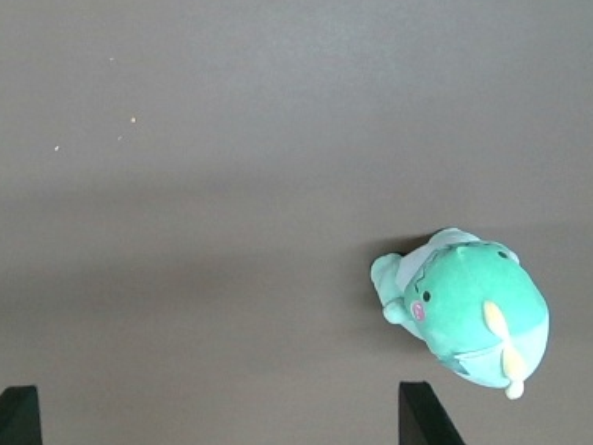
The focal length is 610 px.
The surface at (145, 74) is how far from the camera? Roughly 57.7 cm.
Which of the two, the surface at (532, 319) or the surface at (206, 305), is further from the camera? The surface at (206, 305).
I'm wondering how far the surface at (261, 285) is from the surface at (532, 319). Roughly 26.7 cm.
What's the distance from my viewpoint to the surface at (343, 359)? Roughly 65.0 cm.
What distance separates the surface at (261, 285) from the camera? Roughly 62.8 cm.
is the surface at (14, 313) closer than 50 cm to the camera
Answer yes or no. No.
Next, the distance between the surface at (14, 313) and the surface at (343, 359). Roughly 34.3 cm.
